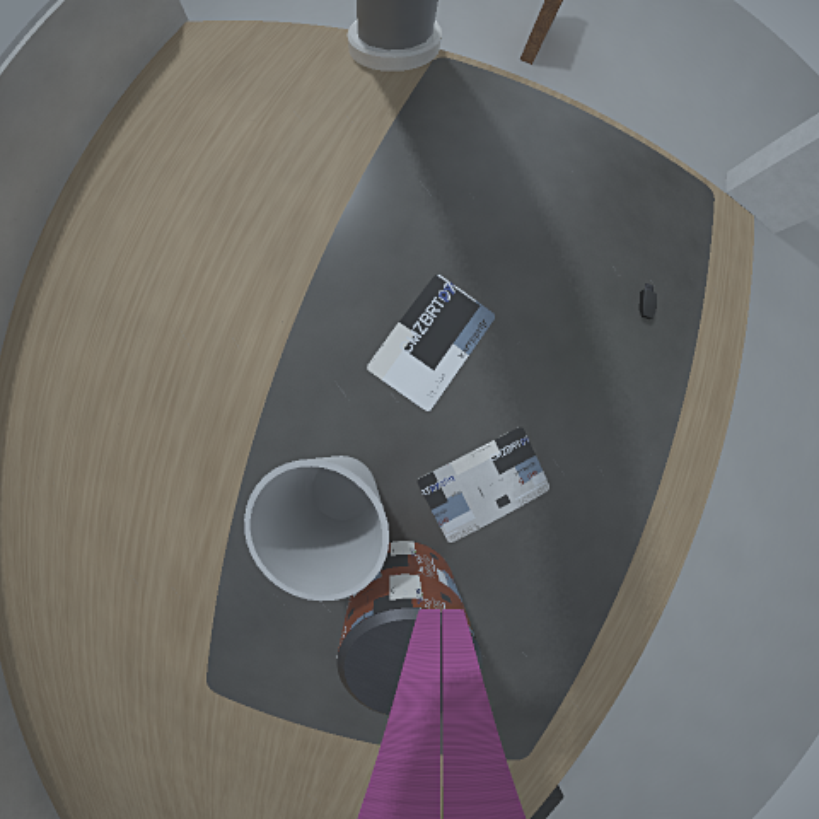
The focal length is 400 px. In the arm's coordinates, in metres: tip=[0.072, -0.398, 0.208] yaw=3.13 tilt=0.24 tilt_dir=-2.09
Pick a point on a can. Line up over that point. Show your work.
Can: pixel (393, 621)
Spot straight below the gripper: (414, 499)
Gap right in the image ≈ -0.016 m
Gap up in the image ≈ -0.035 m
Image right, in the arm's axes = (cos(yaw), sin(yaw)) = (cos(3.13), sin(3.13)) = (-1.000, 0.012)
Image up, in the arm's axes = (-sin(yaw), cos(yaw)) = (-0.012, -1.000)
Move = gap right * image right + gap up * image up = -0.016 * (-1.000, 0.012) + (-0.035) * (-0.012, -1.000) = (0.016, 0.035) m
Goal = tip + move = (0.072, -0.398) + (0.016, 0.035) = (0.088, -0.363) m
Length of the move = sqrt(0.016^2 + 0.035^2) = 0.038 m
Lined up before the move (within 0.02 m)? 0.038 >= 0.02, so no
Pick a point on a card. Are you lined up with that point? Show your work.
Card: pixel (483, 485)
Spot straight below the gripper: (414, 499)
Gap right in the image ≈ 0.050 m
Gap up in the image ≈ 0.010 m
Image right, in the arm's axes = (cos(yaw), sin(yaw)) = (cos(3.13), sin(3.13)) = (-1.000, 0.012)
Image up, in the arm's axes = (-sin(yaw), cos(yaw)) = (-0.012, -1.000)
Move = gap right * image right + gap up * image up = 0.050 * (-1.000, 0.012) + 0.010 * (-0.012, -1.000) = (-0.050, -0.009) m
Goal = tip + move = (0.072, -0.398) + (-0.050, -0.009) = (0.022, -0.407) m
Length of the move = sqrt((-0.050)^2 + (-0.009)^2) = 0.051 m
Lined up (within 0.02 m)? 0.051 >= 0.02, so no
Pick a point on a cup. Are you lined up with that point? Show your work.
Cup: pixel (318, 528)
Spot straight below the gripper: (414, 499)
Gap right in the image ≈ -0.064 m
Gap up in the image ≈ -0.014 m
Image right, in the arm's axes = (cos(yaw), sin(yaw)) = (cos(3.13), sin(3.13)) = (-1.000, 0.012)
Image up, in the arm's axes = (-sin(yaw), cos(yaw)) = (-0.012, -1.000)
Move = gap right * image right + gap up * image up = -0.064 * (-1.000, 0.012) + (-0.014) * (-0.012, -1.000) = (0.064, 0.013) m
Goal = tip + move = (0.072, -0.398) + (0.064, 0.013) = (0.136, -0.385) m
Length of the move = sqrt(0.064^2 + 0.013^2) = 0.065 m
Lined up (within 0.02 m)? 0.065 >= 0.02, so no
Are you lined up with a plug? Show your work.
Plug: pixel (647, 302)
Spot straight below the gripper: (414, 499)
Gap right in the image ≈ 0.187 m
Gap up in the image ≈ 0.154 m
Image right, in the arm's axes = (cos(yaw), sin(yaw)) = (cos(3.13), sin(3.13)) = (-1.000, 0.012)
Image up, in the arm's axes = (-sin(yaw), cos(yaw)) = (-0.012, -1.000)
Move = gap right * image right + gap up * image up = 0.187 * (-1.000, 0.012) + 0.154 * (-0.012, -1.000) = (-0.189, -0.152) m
Goal = tip + move = (0.072, -0.398) + (-0.189, -0.152) = (-0.117, -0.550) m
Length of the move = sqrt((-0.189)^2 + (-0.152)^2) = 0.243 m
Lined up (within 0.02 m)? 0.243 >= 0.02, so no
